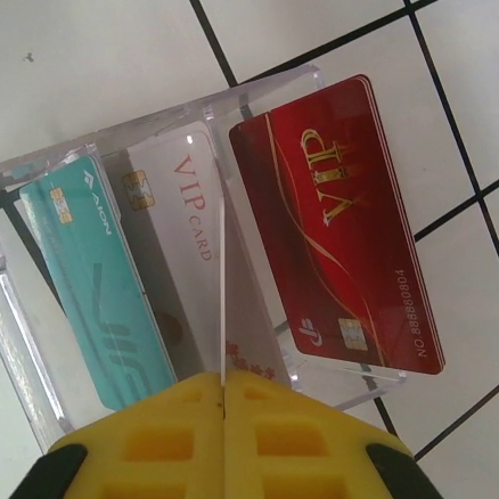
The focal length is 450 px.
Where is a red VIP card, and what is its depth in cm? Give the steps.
Location: (313, 163)
Opposite edges: (297, 101), (368, 362)
Span in pixels = √((368 - 297)² + (362 - 101)²) = 270 px
Physical span ≈ 8.3 cm
Depth = focal length × physical span / span in pixels = 450 × 8.3 / 270 = 13.8 cm
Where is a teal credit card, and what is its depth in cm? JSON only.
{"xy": [71, 214], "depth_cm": 12.9}
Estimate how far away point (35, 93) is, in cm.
16.3
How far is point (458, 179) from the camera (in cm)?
22.4
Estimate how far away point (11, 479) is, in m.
0.165
